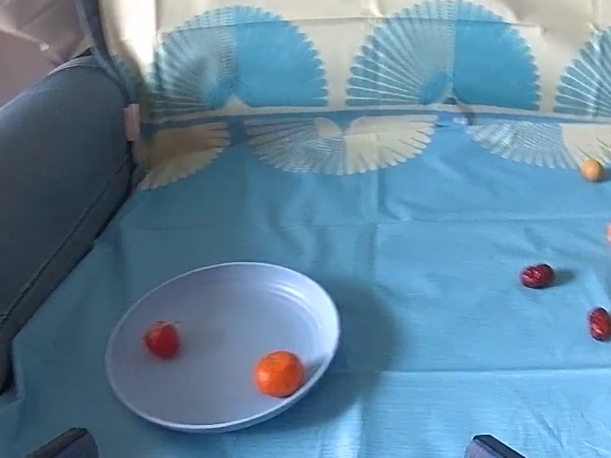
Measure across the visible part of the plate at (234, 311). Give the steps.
Physical size ~ 19.7 cm
Edges: (107, 374), (338, 321)
Size in the image = sqrt((338 - 107)**2 + (374 - 321)**2) = 237 px
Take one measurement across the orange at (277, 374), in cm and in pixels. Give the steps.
Physical size ~ 3.9 cm
Edges: (253, 374), (304, 374)
Size in the image = 304 - 253 = 51 px
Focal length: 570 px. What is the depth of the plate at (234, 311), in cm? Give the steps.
Distance = focal length * physical size / size in the image = 570 * 19.7 / 237 = 47.4 cm
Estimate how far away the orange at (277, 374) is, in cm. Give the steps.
Distance = focal length * physical size / size in the image = 570 * 3.9 / 51 = 43.6 cm
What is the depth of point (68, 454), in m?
0.112
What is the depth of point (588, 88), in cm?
67.5
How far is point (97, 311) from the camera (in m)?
0.555
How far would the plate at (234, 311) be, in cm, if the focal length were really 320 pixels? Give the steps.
Distance = focal length * physical size / size in the image = 320 * 19.7 / 237 = 26.6 cm
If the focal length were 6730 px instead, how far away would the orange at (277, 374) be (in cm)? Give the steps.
Distance = focal length * physical size / size in the image = 6730 * 3.9 / 51 = 514.6 cm
